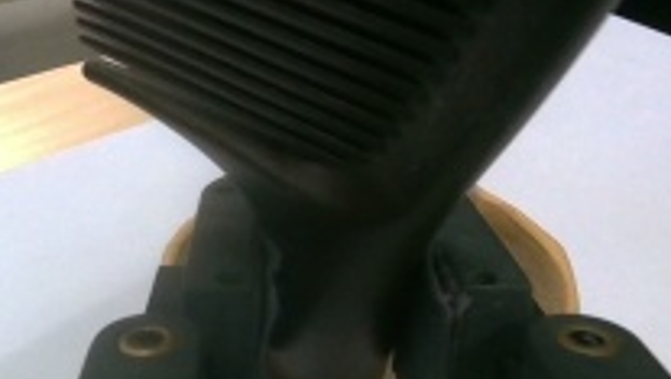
> What's the distance from my viewpoint to the point at (251, 348)? Answer in millimetres. Return JSON.
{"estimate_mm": 78}
> what is distance of the black comb seen at (335, 8) to the camera
Answer in millimetres. Return JSON.
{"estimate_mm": 67}
> If you measured straight from the black comb seen at (335, 8) to the point at (565, 85) with a ruler, what would you get? Answer in millimetres. Return JSON.
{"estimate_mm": 341}
> So how far away from us is the point at (72, 267) in this picture? Answer in millimetres. Return JSON.
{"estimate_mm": 223}
> depth of the point at (316, 338)
Answer in millimetres. Return JSON.
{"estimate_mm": 93}
> How much distance lies between the point at (494, 374) and the point at (316, 338), point to point? Answer in millimetres. Return JSON.
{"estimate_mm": 23}
